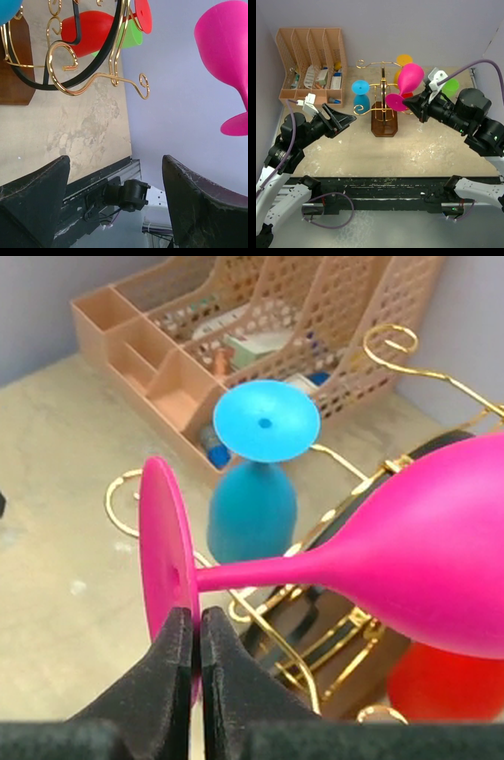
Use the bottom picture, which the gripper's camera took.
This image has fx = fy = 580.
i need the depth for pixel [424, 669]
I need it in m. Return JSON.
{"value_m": 0.43}
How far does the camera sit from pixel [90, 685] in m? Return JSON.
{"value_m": 0.56}
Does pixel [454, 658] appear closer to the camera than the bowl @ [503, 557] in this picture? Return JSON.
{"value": false}
